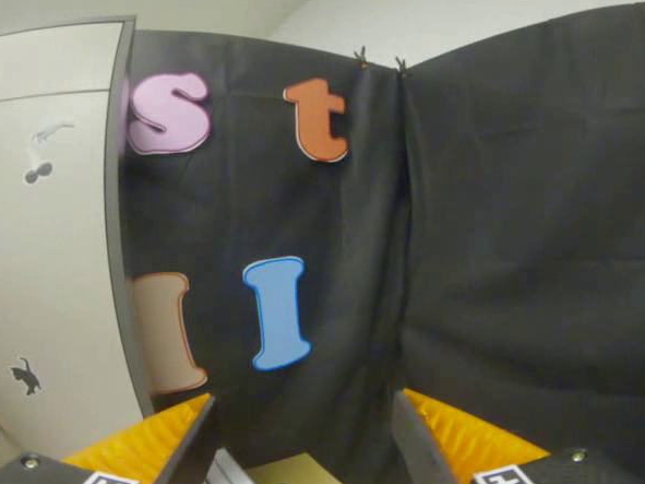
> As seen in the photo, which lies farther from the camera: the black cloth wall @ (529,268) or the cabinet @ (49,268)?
black cloth wall
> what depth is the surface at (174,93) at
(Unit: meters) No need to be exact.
0.70
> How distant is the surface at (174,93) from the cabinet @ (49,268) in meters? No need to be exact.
0.57
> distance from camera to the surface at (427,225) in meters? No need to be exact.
0.93
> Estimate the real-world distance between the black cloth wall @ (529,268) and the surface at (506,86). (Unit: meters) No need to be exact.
0.52
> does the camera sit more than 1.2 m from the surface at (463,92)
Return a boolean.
false
